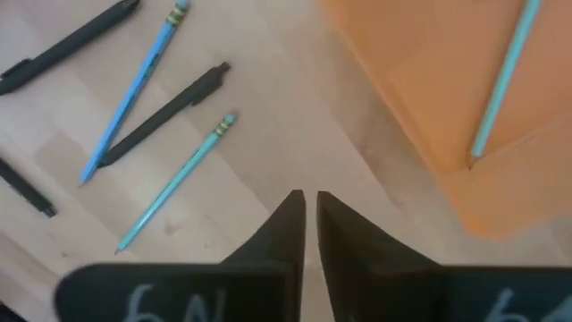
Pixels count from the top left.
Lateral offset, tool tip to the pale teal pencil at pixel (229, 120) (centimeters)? left 5.3cm
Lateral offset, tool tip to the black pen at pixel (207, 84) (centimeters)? left 6.7cm
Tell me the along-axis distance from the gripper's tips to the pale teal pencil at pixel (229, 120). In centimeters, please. about 12.2cm
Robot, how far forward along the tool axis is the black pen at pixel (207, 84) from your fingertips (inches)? about 4.8in
